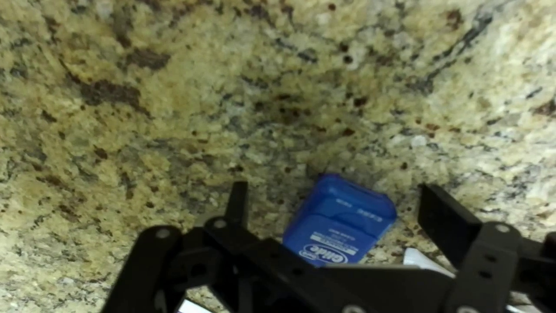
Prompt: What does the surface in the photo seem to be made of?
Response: It seems to be made of speckled granite or a similar stone.

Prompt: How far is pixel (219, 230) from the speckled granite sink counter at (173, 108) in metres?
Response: 0.063 m

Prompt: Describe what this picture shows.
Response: A black gripper is positioned around a small blue container with white printing, on a speckled tan and brown surface.

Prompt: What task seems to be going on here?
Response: Grasping or placing a small blue container

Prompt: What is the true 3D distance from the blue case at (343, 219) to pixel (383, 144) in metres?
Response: 0.039 m

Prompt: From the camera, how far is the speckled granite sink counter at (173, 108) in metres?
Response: 0.143 m

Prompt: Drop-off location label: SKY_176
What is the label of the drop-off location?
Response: SKY_176

